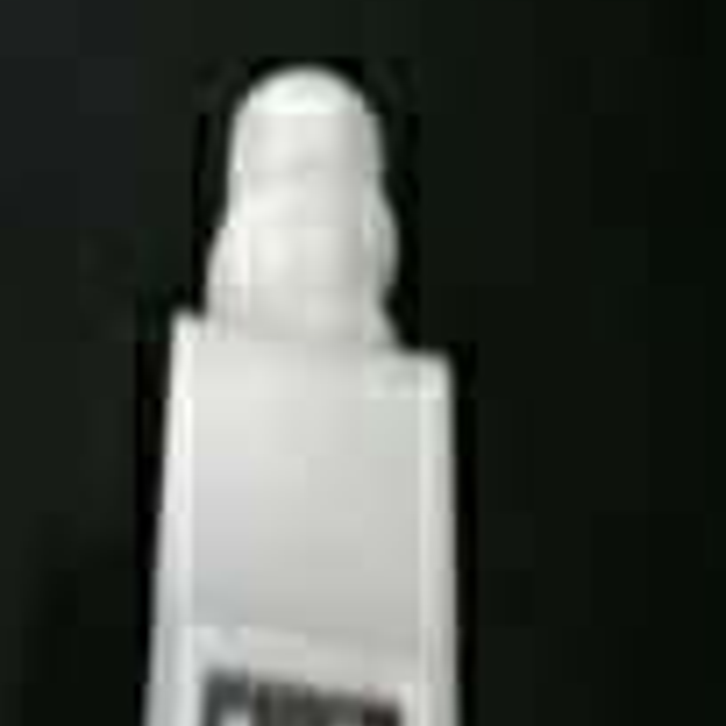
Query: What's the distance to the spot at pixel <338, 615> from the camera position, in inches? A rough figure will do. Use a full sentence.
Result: The spot at pixel <338, 615> has a depth from the camera of 4 in.
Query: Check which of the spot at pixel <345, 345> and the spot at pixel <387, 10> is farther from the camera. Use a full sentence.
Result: Checking the spot at pixel <345, 345> against the spot at pixel <387, 10>, the farther from the camera turns out to be the spot at pixel <387, 10>.
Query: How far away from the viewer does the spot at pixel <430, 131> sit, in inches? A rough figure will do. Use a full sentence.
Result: The spot at pixel <430, 131> lies at roughly 7 in from the camera.
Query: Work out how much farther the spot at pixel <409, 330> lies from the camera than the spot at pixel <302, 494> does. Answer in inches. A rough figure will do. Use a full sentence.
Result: The camera's distance to the spot at pixel <409, 330> is greater than its distance to the spot at pixel <302, 494> by 2 in.
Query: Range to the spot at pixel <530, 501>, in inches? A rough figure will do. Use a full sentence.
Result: The range from the camera to the spot at pixel <530, 501> is 6 in.
